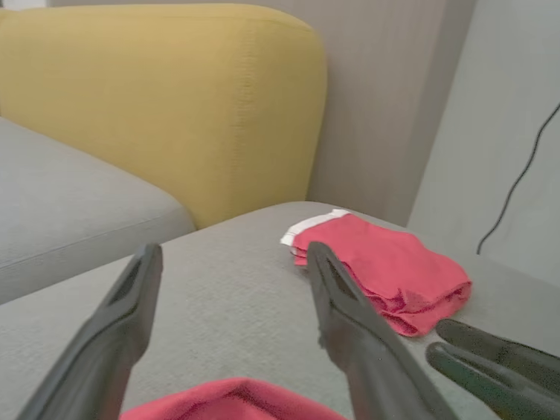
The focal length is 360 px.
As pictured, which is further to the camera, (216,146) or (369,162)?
(369,162)

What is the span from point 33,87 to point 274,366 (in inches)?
44.26

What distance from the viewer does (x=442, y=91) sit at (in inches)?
33.18

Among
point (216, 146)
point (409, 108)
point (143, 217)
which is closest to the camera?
point (143, 217)

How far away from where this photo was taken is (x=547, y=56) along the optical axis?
0.800 m

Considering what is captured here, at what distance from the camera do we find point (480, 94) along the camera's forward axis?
2.878 ft

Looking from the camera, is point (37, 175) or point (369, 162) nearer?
point (37, 175)

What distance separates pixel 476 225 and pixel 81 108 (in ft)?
3.351

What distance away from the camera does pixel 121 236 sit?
20.58 inches

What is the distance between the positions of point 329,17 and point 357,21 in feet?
0.207

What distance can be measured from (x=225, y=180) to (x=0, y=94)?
105.5 centimetres

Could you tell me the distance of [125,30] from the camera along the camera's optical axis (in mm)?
731

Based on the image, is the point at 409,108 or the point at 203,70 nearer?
the point at 203,70

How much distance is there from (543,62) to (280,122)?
1.870ft

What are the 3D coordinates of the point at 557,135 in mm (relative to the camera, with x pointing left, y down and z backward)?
(-580, -156, -827)

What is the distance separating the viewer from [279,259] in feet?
1.379

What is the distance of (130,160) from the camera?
0.783 m

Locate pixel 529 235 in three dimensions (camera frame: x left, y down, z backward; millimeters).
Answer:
(-574, 60, -898)

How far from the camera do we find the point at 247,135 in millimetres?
646

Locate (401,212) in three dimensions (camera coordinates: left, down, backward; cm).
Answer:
(-29.3, 0.9, -92.2)

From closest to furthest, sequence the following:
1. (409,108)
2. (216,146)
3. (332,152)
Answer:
(216,146) < (409,108) < (332,152)

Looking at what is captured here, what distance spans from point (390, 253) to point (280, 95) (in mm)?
385

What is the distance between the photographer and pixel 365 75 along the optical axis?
2.530ft
